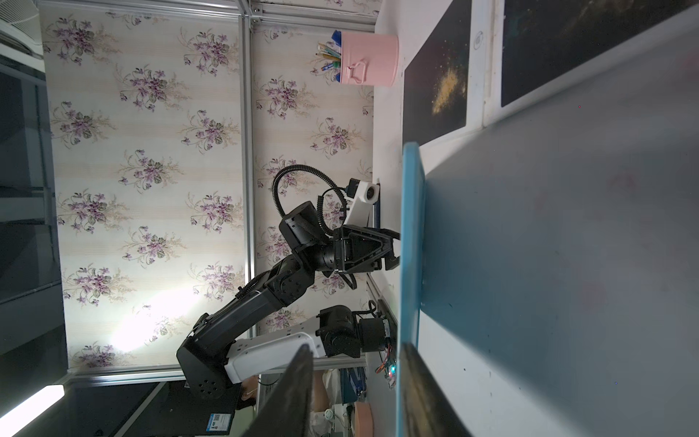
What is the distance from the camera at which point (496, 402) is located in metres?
0.205

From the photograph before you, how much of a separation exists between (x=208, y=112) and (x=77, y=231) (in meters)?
0.509

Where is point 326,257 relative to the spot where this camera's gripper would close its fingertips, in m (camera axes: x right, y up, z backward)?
(-0.041, -0.013, -0.324)

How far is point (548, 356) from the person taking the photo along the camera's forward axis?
0.514 feet

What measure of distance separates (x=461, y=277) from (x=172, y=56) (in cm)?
92.3

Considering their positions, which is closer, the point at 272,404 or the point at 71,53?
the point at 272,404

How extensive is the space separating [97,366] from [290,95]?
99.9 cm

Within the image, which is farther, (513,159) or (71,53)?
(71,53)

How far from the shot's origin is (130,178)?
0.729 meters

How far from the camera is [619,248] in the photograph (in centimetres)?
11.8

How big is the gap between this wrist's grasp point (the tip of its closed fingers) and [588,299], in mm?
134

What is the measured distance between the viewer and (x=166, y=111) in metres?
0.723

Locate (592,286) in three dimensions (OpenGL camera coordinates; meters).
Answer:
(0.129, -0.034, -0.130)

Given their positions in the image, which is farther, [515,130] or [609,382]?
[515,130]

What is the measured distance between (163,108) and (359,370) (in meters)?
0.985

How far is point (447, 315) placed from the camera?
0.279 meters

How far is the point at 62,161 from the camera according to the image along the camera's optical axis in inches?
27.85

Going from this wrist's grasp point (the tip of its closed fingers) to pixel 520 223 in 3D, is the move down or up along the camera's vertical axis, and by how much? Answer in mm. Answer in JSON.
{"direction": "up", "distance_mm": 46}

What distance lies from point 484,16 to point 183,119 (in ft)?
2.663

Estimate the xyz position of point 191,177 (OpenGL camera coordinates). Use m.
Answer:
(-0.486, 0.114, -0.747)

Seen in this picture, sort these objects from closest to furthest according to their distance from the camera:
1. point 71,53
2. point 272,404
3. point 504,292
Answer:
point 272,404 → point 504,292 → point 71,53

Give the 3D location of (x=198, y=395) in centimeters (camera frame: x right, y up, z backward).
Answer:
(-28.1, -30.7, -45.2)

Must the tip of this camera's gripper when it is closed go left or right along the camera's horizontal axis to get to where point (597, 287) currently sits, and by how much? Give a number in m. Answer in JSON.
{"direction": "right", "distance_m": 0.129}

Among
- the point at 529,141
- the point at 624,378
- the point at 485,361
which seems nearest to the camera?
the point at 624,378

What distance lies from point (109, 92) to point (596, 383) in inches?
42.76

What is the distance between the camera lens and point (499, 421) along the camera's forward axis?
20.2 centimetres

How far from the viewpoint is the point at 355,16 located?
0.733 meters
